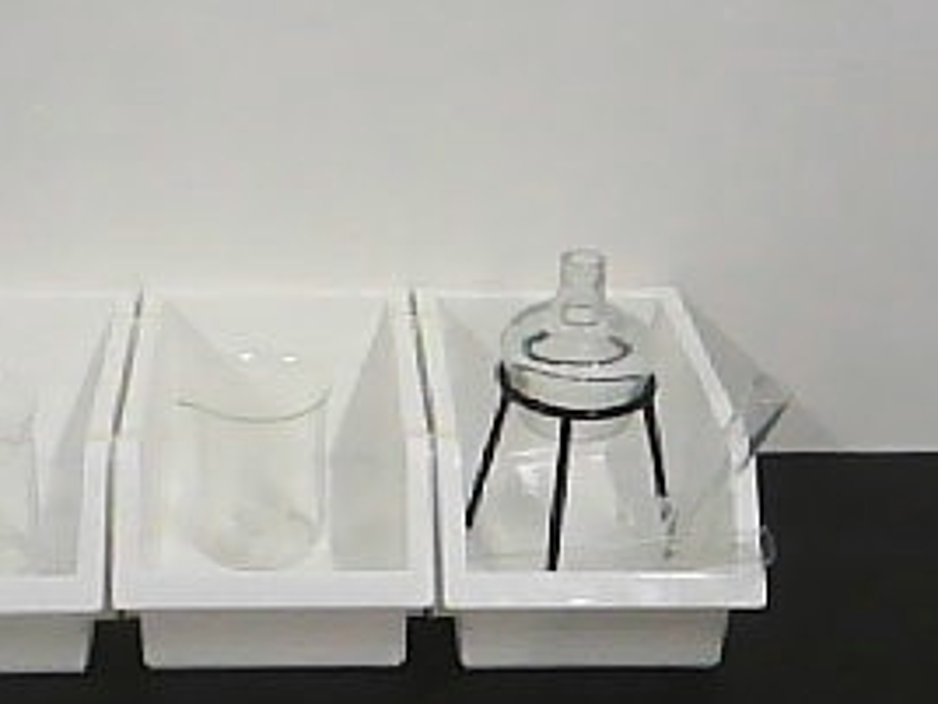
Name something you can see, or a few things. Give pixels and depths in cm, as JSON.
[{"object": "glass flask on tripod", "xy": [575, 369], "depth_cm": 88.8}, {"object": "clear glass funnel", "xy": [715, 415], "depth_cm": 88.2}]
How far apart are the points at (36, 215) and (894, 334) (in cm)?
51.1
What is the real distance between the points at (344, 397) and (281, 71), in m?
0.20
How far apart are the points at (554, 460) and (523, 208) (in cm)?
15.2
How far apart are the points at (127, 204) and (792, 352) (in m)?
0.40
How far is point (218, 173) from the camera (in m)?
0.98
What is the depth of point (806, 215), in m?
0.99
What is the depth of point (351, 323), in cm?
100.1
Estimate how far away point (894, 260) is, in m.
1.01
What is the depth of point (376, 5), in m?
0.94
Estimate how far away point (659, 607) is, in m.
0.82
